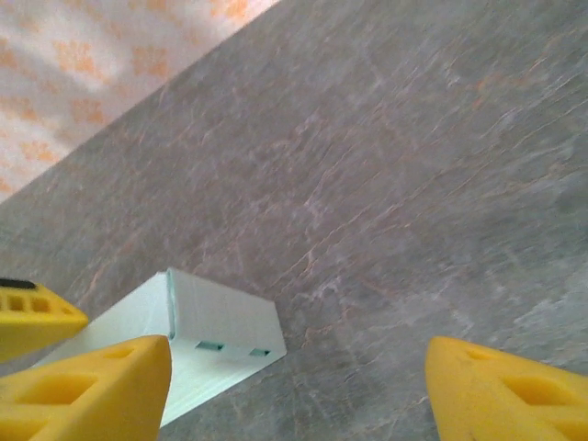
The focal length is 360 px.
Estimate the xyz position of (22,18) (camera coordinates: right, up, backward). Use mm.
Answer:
(-329, 237, -427)

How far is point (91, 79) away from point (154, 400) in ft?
1.797

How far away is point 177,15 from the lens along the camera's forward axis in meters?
0.443

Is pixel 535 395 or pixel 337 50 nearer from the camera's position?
pixel 535 395

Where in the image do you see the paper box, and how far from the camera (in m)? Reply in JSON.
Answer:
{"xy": [221, 335], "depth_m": 0.206}

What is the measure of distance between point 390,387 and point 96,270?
1.219 feet

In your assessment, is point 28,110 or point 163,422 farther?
point 28,110

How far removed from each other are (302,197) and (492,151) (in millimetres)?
143

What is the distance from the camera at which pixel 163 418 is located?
10.80 inches

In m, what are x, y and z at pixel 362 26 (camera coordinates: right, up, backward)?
(0.062, 0.183, -0.342)

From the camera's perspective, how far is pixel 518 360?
0.076 metres

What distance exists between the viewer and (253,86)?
399 mm

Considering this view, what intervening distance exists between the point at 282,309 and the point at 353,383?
7.5 cm

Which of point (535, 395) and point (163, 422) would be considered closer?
point (535, 395)

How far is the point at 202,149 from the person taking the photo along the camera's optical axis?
0.405m

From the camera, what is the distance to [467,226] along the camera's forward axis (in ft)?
0.727

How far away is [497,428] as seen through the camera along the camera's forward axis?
62 millimetres

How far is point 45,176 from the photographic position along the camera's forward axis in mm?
637
